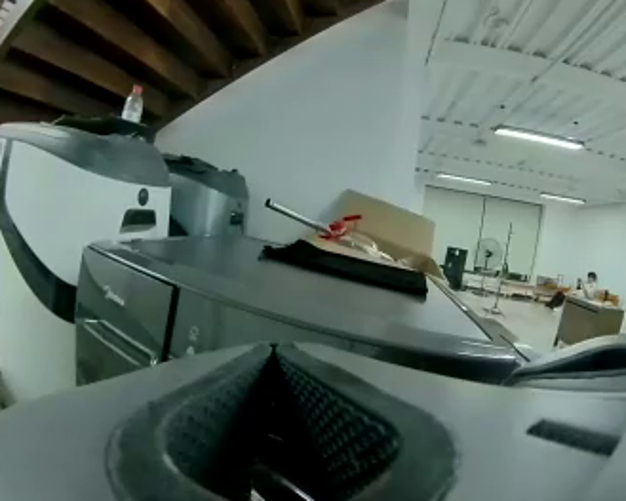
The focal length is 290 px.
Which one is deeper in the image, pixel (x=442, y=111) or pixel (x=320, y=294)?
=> Pixel (x=442, y=111).
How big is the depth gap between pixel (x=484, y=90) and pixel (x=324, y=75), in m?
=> 1.09 metres.
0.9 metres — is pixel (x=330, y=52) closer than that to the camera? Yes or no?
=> No.
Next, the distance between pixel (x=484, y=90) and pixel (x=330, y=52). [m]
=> 2.18 metres.
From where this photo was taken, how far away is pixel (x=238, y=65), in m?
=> 1.61 metres.
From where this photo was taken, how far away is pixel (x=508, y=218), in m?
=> 5.90 metres.
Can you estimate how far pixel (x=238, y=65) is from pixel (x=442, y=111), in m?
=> 2.99 metres.
